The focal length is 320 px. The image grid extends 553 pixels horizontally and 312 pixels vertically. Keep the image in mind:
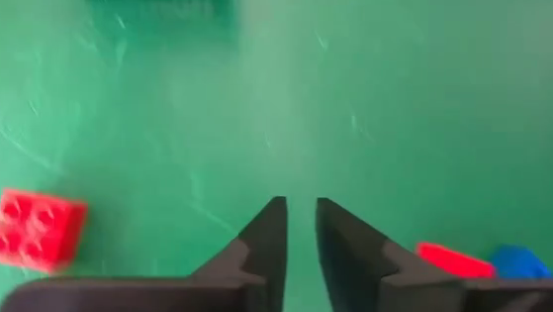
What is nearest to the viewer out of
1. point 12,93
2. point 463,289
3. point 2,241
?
point 463,289

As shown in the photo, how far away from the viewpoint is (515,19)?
0.22 meters

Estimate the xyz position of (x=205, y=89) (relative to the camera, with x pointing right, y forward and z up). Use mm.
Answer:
(-44, 195, 40)

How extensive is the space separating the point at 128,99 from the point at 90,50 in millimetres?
39

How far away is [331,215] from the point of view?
8.8cm

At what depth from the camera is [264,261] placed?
2.47 inches

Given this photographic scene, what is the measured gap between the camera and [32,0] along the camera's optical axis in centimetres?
19.2

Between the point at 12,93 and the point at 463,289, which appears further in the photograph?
the point at 12,93

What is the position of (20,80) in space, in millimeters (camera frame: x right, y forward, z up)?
(-151, 185, 44)

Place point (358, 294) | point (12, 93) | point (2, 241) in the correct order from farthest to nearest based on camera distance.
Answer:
point (12, 93) > point (2, 241) > point (358, 294)

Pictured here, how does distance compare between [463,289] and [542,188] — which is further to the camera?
[542,188]

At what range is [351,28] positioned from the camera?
20.9 cm

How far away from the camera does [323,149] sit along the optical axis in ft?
0.65

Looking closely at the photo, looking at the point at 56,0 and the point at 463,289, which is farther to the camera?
the point at 56,0

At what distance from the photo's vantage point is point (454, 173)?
0.20 m

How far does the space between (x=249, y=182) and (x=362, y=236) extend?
0.12m

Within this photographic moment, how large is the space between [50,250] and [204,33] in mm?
148

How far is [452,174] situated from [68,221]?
0.23 metres

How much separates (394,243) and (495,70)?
7.95 inches

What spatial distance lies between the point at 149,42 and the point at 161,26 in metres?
0.01

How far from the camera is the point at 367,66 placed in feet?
0.68

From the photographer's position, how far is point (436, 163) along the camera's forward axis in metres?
0.20

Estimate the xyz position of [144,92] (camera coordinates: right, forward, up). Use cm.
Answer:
(-7.9, 19.1, 3.8)
